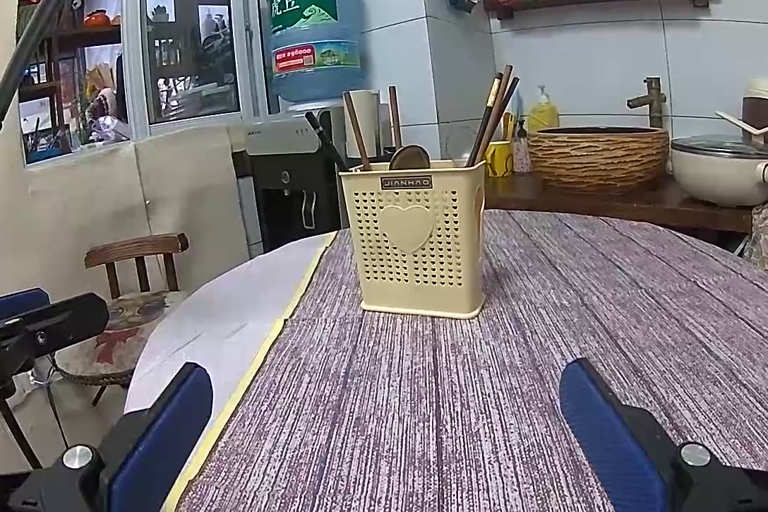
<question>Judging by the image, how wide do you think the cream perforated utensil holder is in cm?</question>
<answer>13.5 centimeters</answer>
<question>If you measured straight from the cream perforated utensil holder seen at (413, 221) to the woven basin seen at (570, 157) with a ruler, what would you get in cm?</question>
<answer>64.4 centimeters</answer>
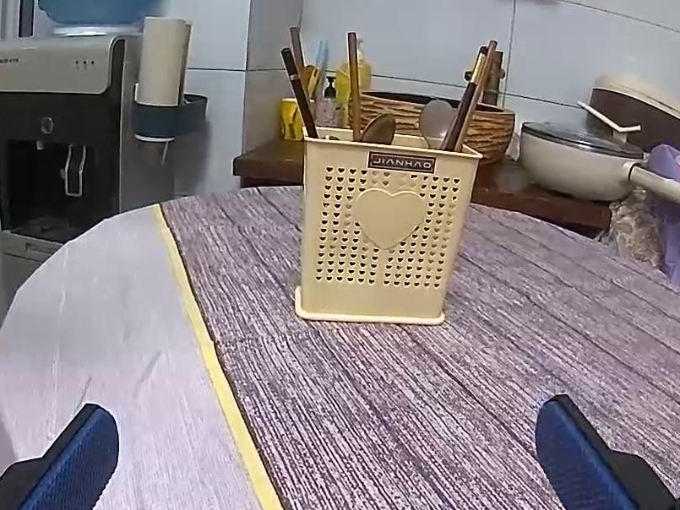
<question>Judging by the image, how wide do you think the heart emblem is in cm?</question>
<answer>5.2 centimeters</answer>
